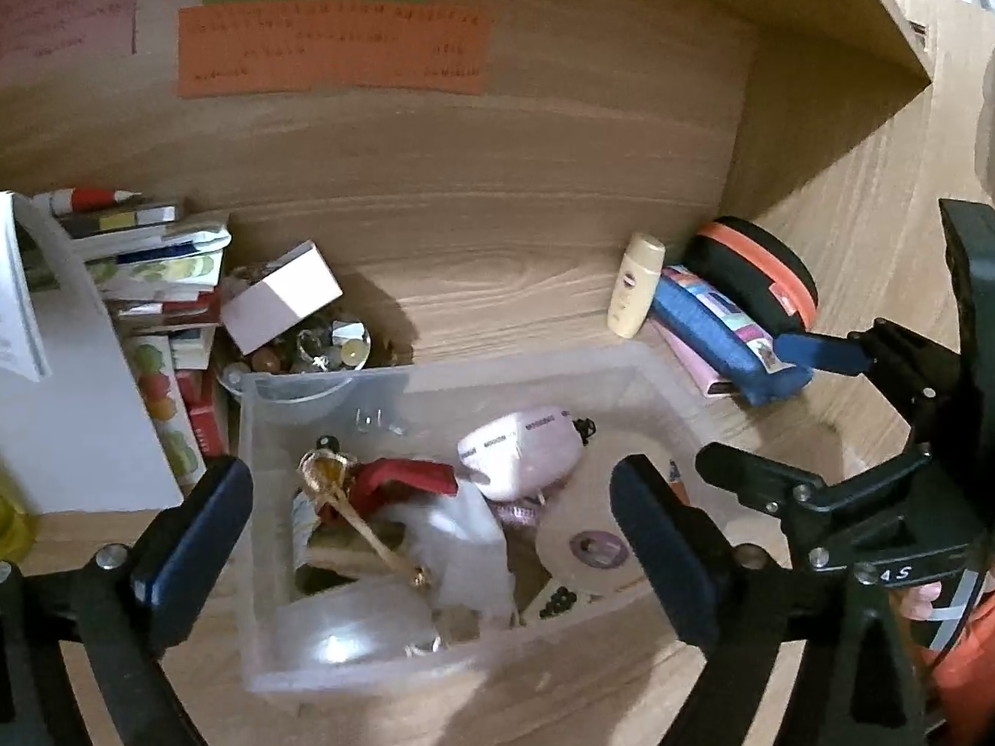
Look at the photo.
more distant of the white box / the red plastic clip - the white box
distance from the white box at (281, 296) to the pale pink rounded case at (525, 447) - 0.158m
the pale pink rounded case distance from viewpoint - 0.202m
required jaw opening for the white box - 0.034m
